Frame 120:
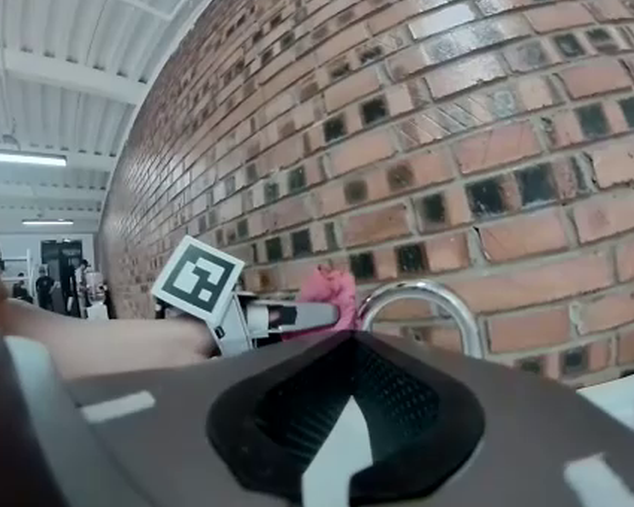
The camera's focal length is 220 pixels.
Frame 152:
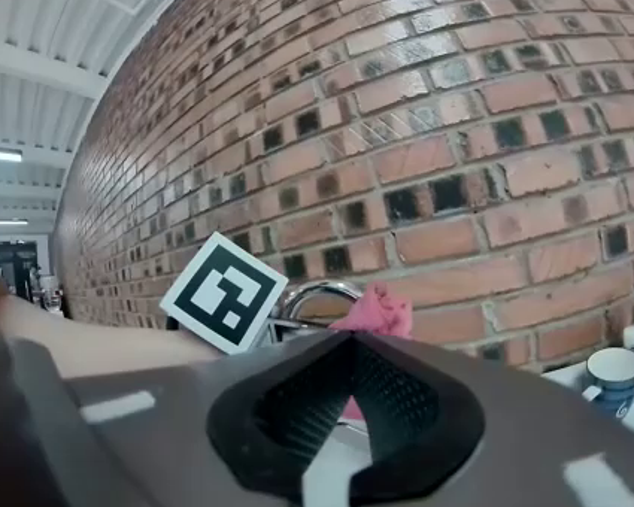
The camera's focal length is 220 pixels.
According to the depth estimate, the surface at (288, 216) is fifteen inches from the camera.
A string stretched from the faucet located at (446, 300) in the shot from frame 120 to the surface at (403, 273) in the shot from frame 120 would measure four inches.
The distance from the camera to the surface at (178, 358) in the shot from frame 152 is six inches.
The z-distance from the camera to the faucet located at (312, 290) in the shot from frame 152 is eleven inches.
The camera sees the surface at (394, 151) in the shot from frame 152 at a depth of eleven inches.
